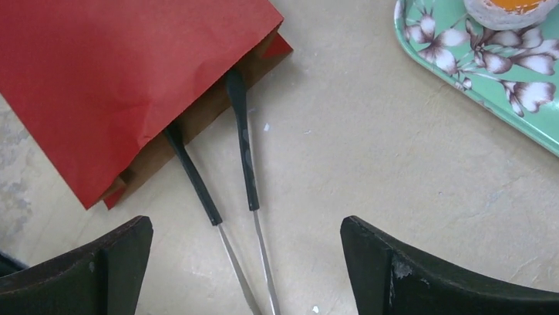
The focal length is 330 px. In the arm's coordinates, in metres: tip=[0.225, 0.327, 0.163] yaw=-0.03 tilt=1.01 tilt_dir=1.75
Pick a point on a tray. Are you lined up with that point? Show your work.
Tray: at (506, 67)
Spot straight below the gripper: (301, 219)
Gap right in the picture ≈ 0.157 m
Gap up in the picture ≈ 0.113 m
Picture right, in the arm's axes = (cos(yaw), sin(yaw)) = (cos(-0.03), sin(-0.03)) = (1.000, -0.030)
Picture up, in the arm's axes = (-sin(yaw), cos(yaw)) = (0.030, 1.000)
Move = gap right × picture right + gap up × picture up = 0.157 × (1.000, -0.030) + 0.113 × (0.030, 1.000) = (0.160, 0.108) m
New position = tip + move = (0.225, 0.327) + (0.160, 0.108) = (0.385, 0.435) m
Length of the move = √(0.160² + 0.108²) = 0.193 m
Lined up (within 0.02 m)? 0.193 ≥ 0.02, so no
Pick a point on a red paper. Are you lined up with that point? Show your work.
Red paper: at (99, 66)
Spot straight below the gripper: (301, 219)
Gap right in the picture ≈ -0.155 m
Gap up in the picture ≈ 0.128 m
Picture right, in the arm's axes = (cos(yaw), sin(yaw)) = (cos(-0.03), sin(-0.03)) = (1.000, -0.030)
Picture up, in the arm's axes = (-sin(yaw), cos(yaw)) = (0.030, 1.000)
Move = gap right × picture right + gap up × picture up = -0.155 × (1.000, -0.030) + 0.128 × (0.030, 1.000) = (-0.151, 0.133) m
New position = tip + move = (0.225, 0.327) + (-0.151, 0.133) = (0.074, 0.460) m
Length of the move = √((-0.151)² + 0.133²) = 0.201 m
Lined up (within 0.02 m)? 0.201 ≥ 0.02, so no
